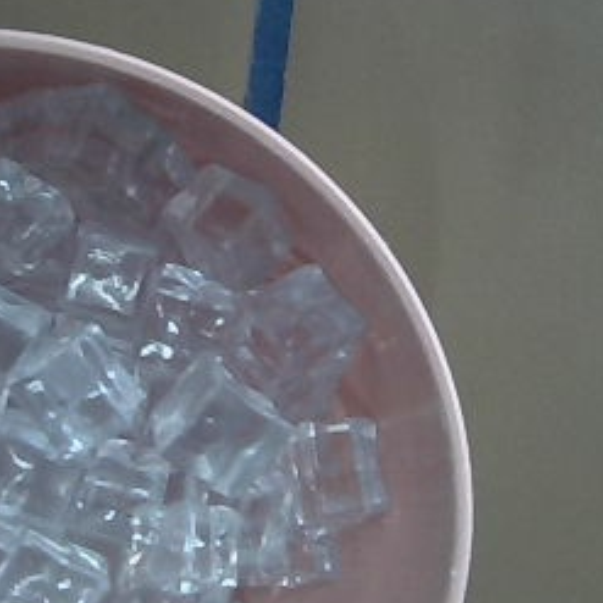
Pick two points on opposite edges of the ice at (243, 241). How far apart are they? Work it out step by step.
Real size ≈ 2.9 cm
Opposite edges: (188, 186), (274, 272)
Apparent size = √((274 − 188)² + (272 − 186)²) = 122 px
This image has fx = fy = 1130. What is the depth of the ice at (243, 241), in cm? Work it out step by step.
Distance = focal length × real size ÷ apparent size = 1130 × 2.9 ÷ 122 = 26.9 cm
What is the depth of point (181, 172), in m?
0.259
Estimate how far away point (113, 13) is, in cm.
31.1
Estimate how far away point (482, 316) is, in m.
0.320
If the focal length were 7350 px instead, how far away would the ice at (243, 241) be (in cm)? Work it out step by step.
Distance = focal length × real size ÷ apparent size = 7350 × 2.9 ÷ 122 = 174.7 cm
